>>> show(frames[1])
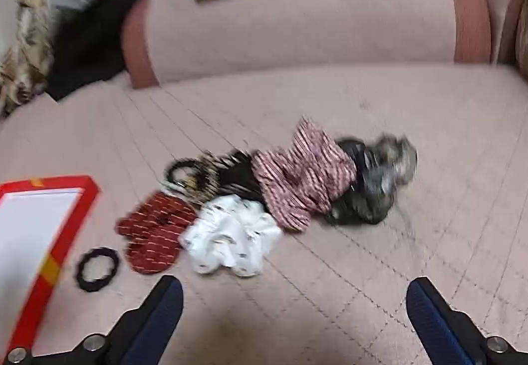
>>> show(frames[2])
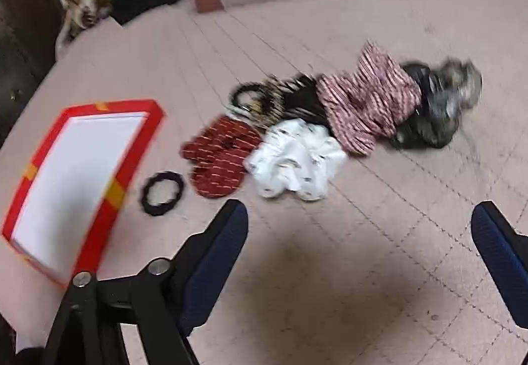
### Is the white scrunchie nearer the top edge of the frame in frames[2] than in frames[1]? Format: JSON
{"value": "yes"}

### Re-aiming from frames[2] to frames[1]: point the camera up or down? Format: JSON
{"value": "up"}

